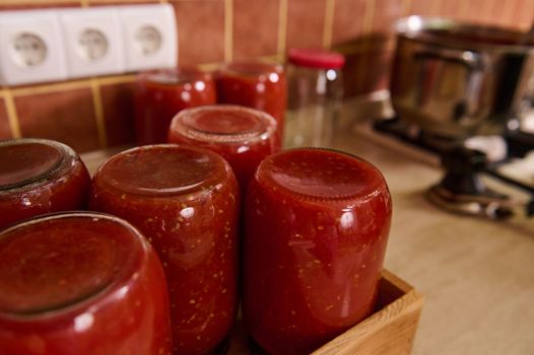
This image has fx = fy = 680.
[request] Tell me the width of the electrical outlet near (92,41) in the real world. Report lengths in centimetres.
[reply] 7.6
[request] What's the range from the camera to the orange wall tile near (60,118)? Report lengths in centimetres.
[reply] 76.9
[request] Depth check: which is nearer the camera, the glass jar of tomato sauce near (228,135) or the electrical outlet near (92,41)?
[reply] glass jar of tomato sauce
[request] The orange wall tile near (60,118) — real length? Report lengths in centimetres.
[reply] 9.3
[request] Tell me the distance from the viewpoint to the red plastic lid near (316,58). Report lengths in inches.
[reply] 34.0
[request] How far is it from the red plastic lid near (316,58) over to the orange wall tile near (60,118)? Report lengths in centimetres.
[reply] 32.0
